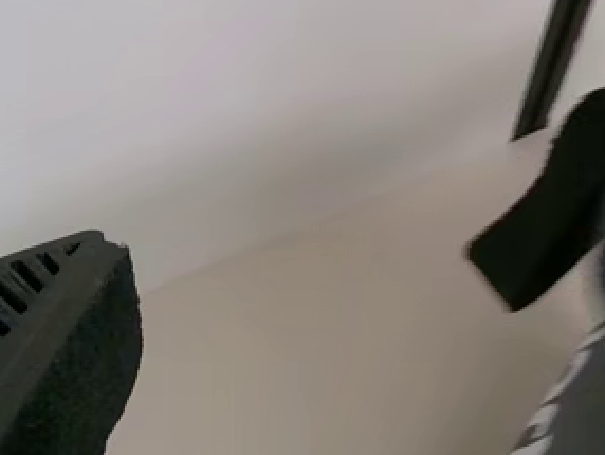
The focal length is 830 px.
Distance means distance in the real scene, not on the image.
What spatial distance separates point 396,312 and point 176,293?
0.15m

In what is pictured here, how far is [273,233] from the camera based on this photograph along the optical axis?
603mm

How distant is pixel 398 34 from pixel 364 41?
0.079 feet

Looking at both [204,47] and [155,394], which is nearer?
[204,47]

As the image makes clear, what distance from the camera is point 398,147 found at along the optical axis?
0.59 metres

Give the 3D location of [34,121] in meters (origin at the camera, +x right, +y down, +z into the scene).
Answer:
(-0.131, -0.053, 0.430)

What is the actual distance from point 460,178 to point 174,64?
0.897 feet

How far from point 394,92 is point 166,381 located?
9.28 inches

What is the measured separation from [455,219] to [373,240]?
0.07 metres

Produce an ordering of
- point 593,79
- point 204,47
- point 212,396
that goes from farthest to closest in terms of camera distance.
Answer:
point 593,79 > point 212,396 > point 204,47

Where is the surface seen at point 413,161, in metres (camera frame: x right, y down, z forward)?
(0.084, -0.049, 0.616)

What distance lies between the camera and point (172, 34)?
0.42 metres

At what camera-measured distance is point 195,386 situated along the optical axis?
0.54 metres

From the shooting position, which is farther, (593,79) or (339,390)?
(593,79)

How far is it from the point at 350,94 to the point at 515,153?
0.19 m

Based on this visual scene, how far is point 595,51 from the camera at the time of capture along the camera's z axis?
0.62 metres

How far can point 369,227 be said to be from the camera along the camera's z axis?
60.8 cm

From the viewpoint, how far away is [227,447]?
0.52m

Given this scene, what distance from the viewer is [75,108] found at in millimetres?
435

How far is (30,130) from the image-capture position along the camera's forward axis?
433 millimetres

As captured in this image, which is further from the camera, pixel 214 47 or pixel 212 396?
pixel 212 396

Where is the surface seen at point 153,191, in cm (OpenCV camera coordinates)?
(-8.7, -2.2, 51.0)

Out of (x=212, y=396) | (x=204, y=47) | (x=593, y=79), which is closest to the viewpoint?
(x=204, y=47)
